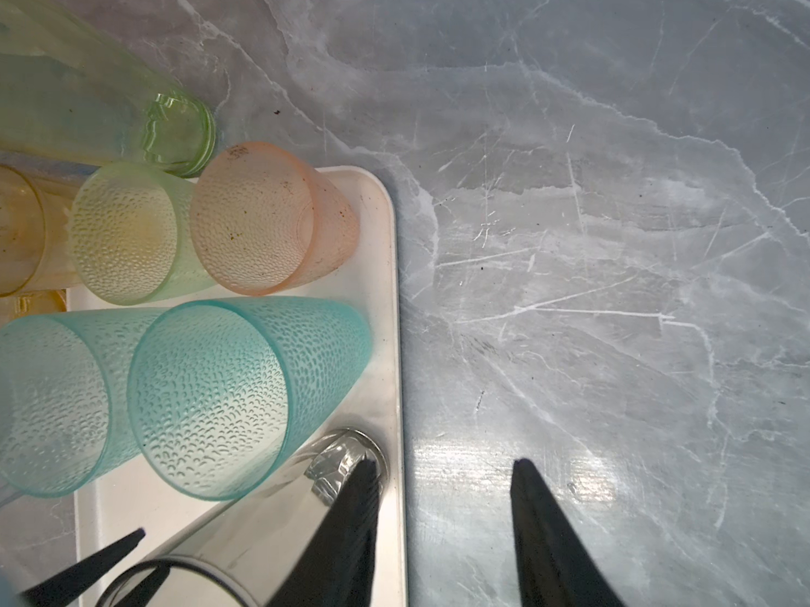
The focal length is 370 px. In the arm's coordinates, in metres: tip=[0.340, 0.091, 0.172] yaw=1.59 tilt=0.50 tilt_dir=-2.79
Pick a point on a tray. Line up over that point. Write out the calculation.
Tray: at (129, 498)
Going straight down, the gripper lands at: (488, 347)
Gap right in the image ≈ -0.288 m
Gap up in the image ≈ -0.123 m
Image right, in the arm's axes = (cos(yaw), sin(yaw)) = (cos(1.59), sin(1.59)) = (-0.019, 1.000)
Image up, in the arm's axes = (-sin(yaw), cos(yaw)) = (-1.000, -0.019)
Move = gap right · image right + gap up · image up = -0.288 · (-0.019, 1.000) + (-0.123) · (-1.000, -0.019) = (0.128, -0.286) m
Target = tip + move = (0.340, 0.091) + (0.128, -0.286) = (0.468, -0.195) m
Length of the move = √(0.128² + (-0.286)²) = 0.313 m
Lined up already (within 0.02 m)? 0.313 ≥ 0.02, so no
